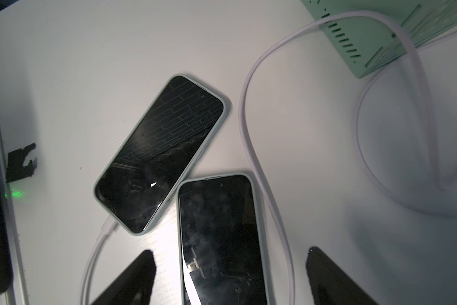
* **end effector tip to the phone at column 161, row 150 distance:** 127 millimetres
